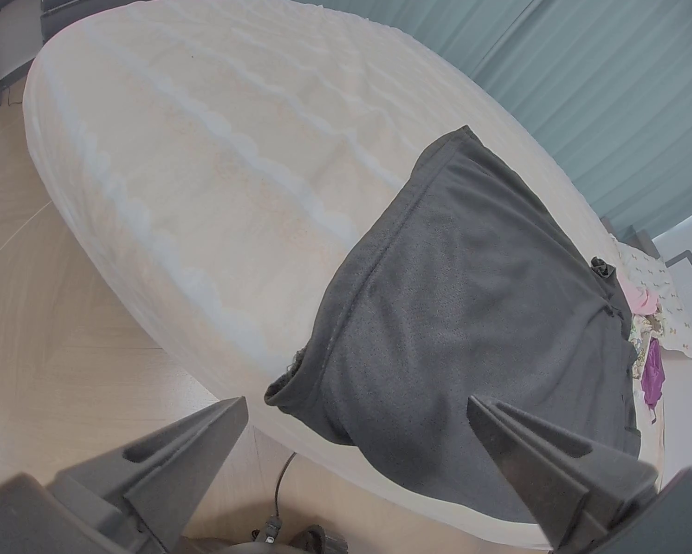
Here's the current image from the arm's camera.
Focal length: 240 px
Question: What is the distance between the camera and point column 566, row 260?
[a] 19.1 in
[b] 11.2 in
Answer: b

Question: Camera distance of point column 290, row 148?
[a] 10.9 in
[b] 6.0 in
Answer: b

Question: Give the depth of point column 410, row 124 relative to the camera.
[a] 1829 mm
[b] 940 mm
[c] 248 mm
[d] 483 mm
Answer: c

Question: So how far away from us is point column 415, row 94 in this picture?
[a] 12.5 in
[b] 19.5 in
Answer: a

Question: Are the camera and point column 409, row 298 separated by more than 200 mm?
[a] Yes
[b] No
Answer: b

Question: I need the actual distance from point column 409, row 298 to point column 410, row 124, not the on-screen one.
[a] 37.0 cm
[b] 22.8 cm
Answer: b

